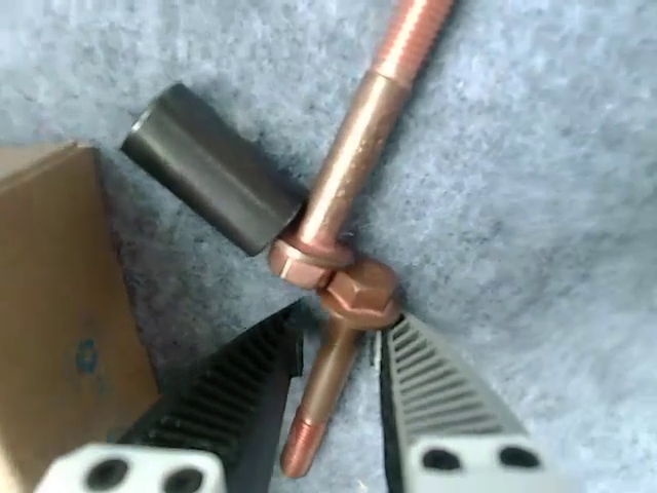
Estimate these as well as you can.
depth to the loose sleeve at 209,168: 90 mm
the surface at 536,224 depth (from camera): 111 mm
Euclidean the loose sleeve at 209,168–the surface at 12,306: 40 mm
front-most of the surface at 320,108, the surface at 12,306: The surface at 12,306
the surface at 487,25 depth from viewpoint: 92 mm
